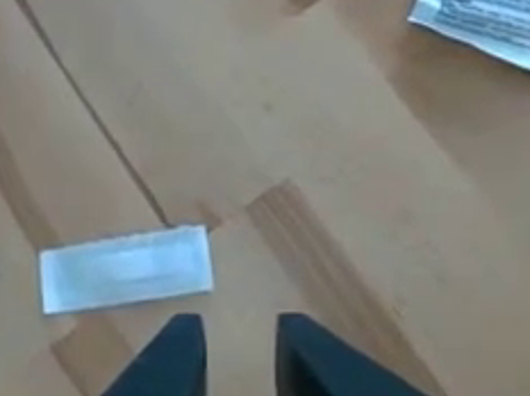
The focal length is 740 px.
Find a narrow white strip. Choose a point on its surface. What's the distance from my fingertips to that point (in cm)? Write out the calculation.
Where the fingertips would meet: at (257, 354), depth ≈ 10.9 cm
Narrow white strip: at (123, 269), depth ≈ 25.4 cm
Forward = object depth - fingertip depth = 25.4 - 10.9 = 14.5 cm
Right of the fingertips ≈ -3.1 cm
Down from the fingertips ≈ -0.4 cm
Distance = √(forward² + right² + down²) = √(14.5² + (-3.1)² + (-0.4)²) = 14.8 cm
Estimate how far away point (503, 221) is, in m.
0.227
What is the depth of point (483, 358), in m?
0.223
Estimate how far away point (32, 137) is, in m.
0.269
